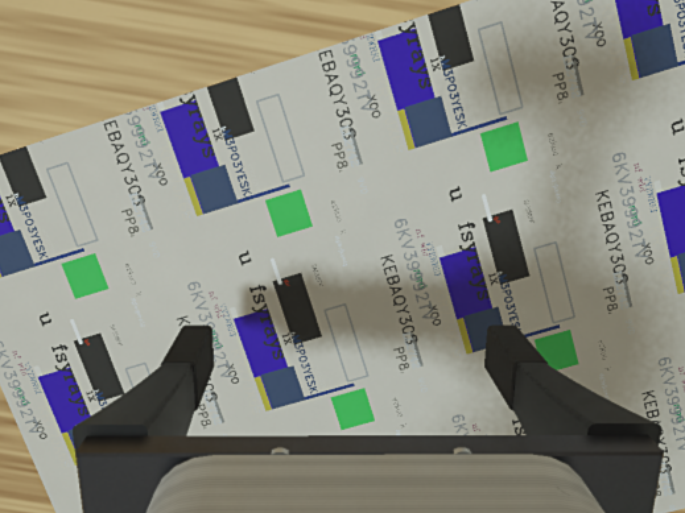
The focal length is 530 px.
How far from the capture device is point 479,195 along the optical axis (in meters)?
0.190

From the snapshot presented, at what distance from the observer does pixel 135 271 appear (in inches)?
7.63

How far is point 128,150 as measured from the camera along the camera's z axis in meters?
0.184

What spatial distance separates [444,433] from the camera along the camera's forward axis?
0.692 feet

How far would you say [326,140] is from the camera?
18.4 cm

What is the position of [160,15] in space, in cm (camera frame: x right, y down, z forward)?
(-6.3, -8.3, 17.4)

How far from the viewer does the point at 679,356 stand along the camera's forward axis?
206 millimetres

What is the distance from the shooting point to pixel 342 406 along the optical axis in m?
0.208

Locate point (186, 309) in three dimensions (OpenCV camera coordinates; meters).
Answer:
(-0.059, 0.020, 0.198)

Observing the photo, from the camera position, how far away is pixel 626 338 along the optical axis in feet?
0.667

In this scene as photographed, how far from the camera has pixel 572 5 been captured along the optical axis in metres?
0.176
